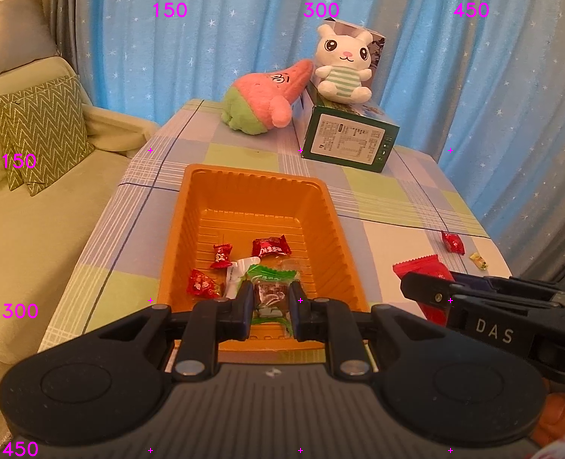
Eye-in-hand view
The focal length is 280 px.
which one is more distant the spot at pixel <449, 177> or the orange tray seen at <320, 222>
spot at pixel <449, 177>
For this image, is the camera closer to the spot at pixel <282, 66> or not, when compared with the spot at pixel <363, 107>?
no
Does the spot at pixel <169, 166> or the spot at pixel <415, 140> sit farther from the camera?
spot at pixel <415, 140>
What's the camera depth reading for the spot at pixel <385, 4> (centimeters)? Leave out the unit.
56.0
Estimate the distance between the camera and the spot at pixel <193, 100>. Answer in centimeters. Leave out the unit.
73.0
